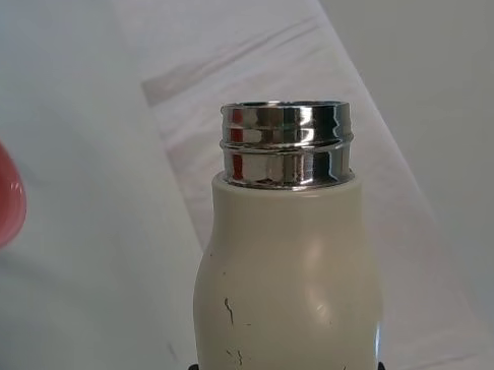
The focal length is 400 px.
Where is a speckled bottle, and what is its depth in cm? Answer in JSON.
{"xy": [286, 303], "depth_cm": 12.1}
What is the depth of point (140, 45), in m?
0.708
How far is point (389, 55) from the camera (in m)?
0.646
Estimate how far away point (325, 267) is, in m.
0.122
